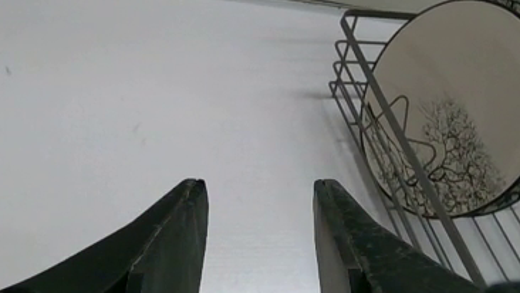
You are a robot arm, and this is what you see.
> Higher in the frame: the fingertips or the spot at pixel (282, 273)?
the fingertips
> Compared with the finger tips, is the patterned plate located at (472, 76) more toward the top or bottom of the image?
top
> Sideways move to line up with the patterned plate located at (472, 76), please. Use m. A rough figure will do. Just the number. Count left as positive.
-0.18
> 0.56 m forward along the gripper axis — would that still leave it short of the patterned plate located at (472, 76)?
no
